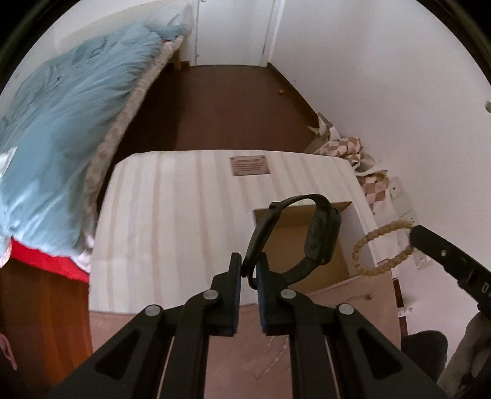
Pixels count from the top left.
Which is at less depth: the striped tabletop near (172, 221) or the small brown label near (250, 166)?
the striped tabletop
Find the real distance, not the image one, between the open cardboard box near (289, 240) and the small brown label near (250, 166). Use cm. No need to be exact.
17 cm
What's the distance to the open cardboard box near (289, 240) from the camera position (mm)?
304 mm
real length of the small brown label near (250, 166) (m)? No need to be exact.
0.07 m
